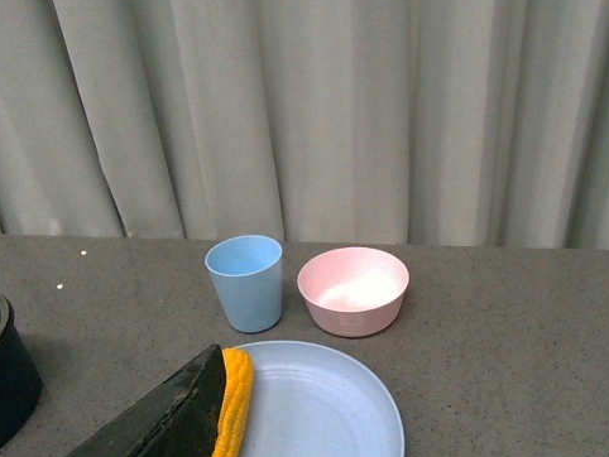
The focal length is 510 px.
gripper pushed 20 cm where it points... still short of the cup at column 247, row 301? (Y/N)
Y.
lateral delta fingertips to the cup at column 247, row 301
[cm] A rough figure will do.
14 cm to the left.
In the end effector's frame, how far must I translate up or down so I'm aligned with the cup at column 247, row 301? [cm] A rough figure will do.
23 cm down.
